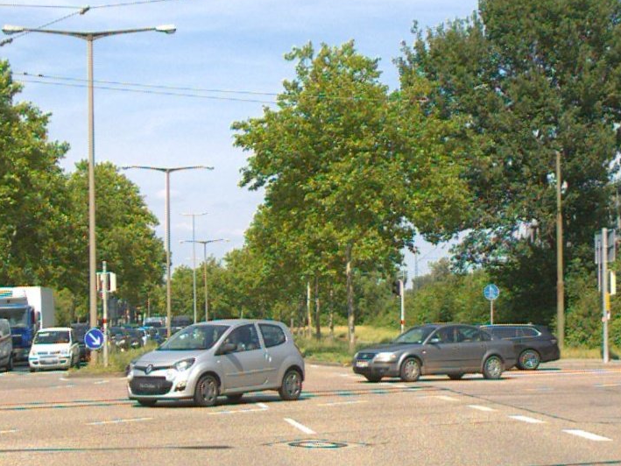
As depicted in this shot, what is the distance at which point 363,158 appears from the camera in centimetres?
5575

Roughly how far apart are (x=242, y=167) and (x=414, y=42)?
47.9ft

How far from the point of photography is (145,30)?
4452cm

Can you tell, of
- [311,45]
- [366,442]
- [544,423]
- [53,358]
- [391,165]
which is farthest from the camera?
[311,45]

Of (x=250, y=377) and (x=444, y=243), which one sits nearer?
(x=250, y=377)

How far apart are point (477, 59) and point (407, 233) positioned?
12391 mm

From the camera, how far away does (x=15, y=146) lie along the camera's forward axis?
50447 millimetres

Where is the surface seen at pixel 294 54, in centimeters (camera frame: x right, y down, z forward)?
(-68, -725, 6100)

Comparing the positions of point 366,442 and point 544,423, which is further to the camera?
point 544,423

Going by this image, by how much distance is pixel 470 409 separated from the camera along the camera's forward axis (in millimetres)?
23358

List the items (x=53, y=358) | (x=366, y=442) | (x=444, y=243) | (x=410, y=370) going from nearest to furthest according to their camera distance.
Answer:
(x=366, y=442) < (x=410, y=370) < (x=53, y=358) < (x=444, y=243)

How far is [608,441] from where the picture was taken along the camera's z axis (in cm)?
1716

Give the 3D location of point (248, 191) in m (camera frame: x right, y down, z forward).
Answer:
(-2.63, -1.68, 60.32)

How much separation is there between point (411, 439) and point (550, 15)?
49319mm

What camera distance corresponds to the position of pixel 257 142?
59.2m

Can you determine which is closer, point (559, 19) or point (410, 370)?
point (410, 370)

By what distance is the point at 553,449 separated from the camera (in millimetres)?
15998

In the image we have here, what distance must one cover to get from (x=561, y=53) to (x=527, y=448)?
50.2 m

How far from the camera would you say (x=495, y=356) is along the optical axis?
36.8 meters

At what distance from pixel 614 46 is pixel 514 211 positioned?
9345mm

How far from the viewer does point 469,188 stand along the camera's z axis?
65.5m

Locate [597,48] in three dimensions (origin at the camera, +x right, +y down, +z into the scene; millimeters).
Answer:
(13469, -8225, 66977)

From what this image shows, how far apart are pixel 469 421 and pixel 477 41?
48.9 meters
